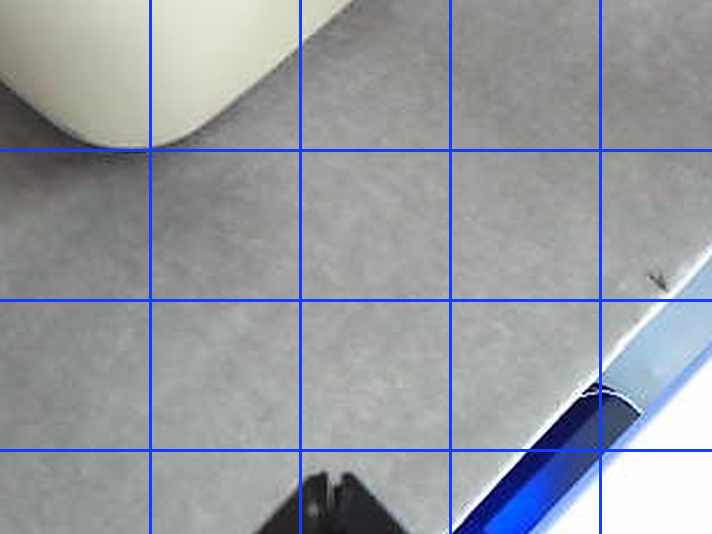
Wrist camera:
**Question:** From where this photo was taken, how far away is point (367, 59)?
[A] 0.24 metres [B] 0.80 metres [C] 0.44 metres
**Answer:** [C]

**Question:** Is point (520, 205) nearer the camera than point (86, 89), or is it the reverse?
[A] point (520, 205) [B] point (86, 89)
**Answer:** [B]

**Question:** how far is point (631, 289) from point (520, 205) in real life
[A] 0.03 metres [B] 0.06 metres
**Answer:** [B]

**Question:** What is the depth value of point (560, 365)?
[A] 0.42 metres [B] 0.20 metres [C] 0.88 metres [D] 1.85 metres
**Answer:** [A]

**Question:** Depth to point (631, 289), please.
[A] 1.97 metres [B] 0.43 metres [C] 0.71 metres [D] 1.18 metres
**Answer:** [B]

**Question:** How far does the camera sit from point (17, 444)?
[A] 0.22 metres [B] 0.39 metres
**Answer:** [B]

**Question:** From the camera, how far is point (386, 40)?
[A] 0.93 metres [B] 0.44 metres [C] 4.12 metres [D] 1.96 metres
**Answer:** [B]

